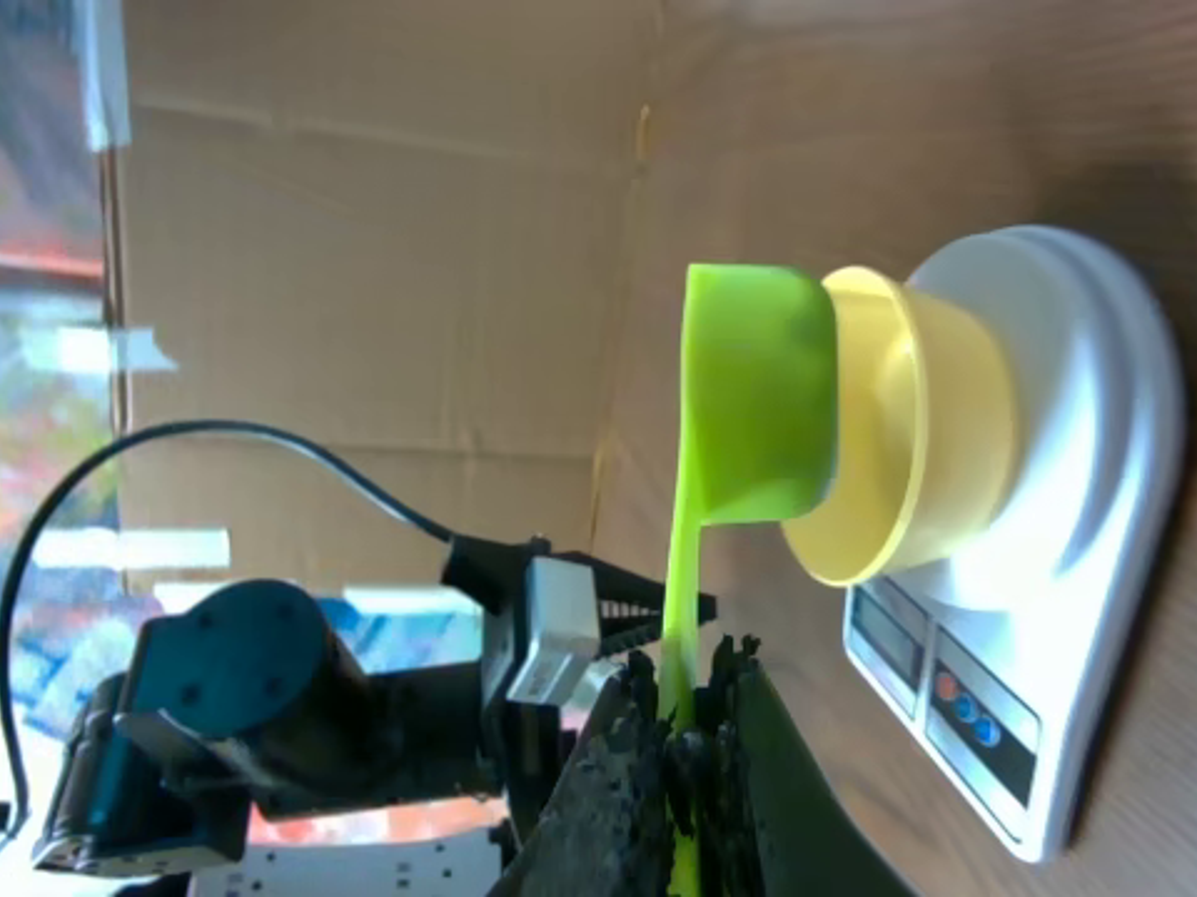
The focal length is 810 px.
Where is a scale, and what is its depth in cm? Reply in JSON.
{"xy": [983, 636], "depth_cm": 30.8}
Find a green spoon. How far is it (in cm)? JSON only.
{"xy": [756, 449], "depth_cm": 11.4}
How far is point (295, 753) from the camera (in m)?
0.285
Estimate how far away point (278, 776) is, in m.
0.293
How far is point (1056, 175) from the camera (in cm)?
31.8
